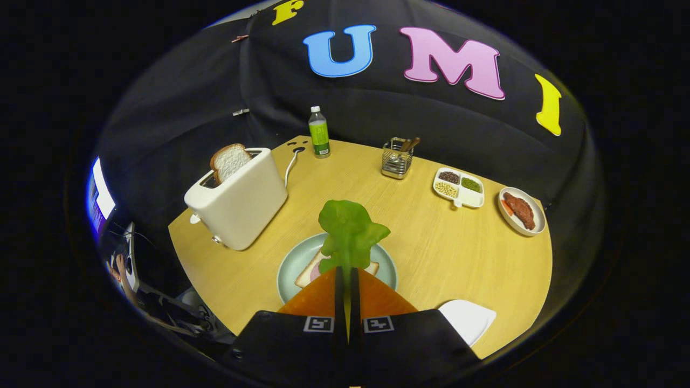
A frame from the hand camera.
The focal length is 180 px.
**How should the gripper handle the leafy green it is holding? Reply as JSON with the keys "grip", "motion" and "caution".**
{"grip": "light pinch near one end of the leaf", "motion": "move slowly and lower it gently into place", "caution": "squeezing or pulling hard could tear the leaf"}

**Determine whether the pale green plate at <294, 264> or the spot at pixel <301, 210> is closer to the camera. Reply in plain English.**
Going with the pale green plate at <294, 264>.

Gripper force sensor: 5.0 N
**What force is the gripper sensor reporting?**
5.0 N

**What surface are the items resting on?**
They are on a light wood-coloured table.

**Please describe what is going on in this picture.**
A gripper is holding a green leaf over a plate that has a slice of bread with a pink filling on it, as if making a sandwich. Around it are a toaster with bread in it, a bottle, a small wire basket, a divided dish of small foods and a bowl of reddish-brown food. Large colourful letters hang on the dark backdrop behind.

